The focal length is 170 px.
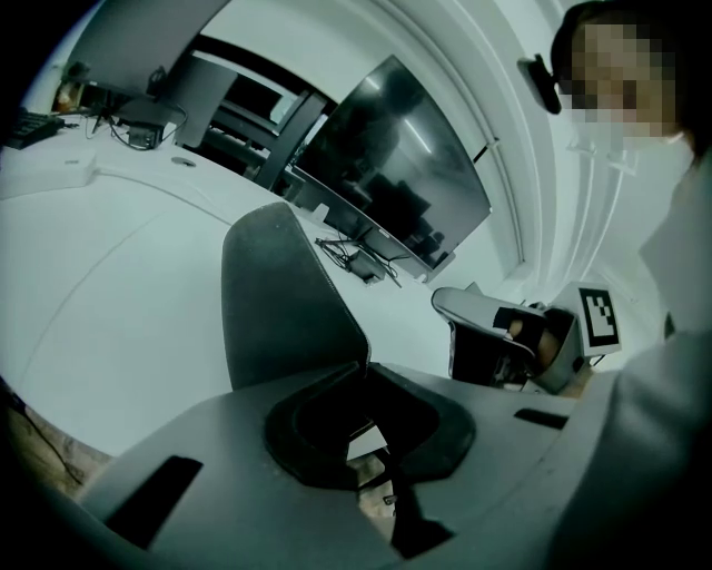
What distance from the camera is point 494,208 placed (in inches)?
40.74

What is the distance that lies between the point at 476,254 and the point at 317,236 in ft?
4.82

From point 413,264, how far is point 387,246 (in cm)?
18.2

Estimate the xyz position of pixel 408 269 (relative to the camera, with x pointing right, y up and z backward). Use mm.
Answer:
(239, 65, -785)

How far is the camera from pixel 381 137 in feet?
1.00

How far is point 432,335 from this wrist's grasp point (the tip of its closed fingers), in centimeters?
39.6

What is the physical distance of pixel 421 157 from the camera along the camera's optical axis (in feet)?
1.16

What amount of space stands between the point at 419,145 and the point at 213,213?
0.46 m

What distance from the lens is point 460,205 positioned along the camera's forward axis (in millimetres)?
475

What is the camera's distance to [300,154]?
0.30 meters

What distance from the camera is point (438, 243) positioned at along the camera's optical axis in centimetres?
56.4

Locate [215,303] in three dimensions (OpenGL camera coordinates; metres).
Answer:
(-0.136, -0.019, -0.130)

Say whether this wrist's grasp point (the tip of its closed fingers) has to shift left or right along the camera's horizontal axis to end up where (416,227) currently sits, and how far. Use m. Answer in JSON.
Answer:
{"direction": "right", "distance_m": 0.173}

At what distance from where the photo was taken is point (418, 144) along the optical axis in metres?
0.33

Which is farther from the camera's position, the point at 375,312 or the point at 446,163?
the point at 446,163

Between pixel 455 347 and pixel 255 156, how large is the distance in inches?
40.47

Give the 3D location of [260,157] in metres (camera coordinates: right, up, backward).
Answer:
(-0.481, 0.618, -0.639)

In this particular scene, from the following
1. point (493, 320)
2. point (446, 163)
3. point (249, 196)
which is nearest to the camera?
point (493, 320)

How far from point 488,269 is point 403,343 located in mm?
1810

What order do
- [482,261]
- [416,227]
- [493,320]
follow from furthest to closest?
[482,261] → [416,227] → [493,320]

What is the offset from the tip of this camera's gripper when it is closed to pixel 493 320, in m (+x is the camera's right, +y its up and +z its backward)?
(0.100, 0.024, -0.003)

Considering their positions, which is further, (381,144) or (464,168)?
(464,168)

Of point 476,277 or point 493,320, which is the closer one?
point 493,320

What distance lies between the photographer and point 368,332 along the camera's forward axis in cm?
26.2

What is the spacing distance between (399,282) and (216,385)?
0.60 m

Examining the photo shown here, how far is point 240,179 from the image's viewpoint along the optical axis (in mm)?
364

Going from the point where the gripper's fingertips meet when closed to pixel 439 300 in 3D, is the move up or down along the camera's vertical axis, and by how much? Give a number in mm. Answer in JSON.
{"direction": "up", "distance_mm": 37}
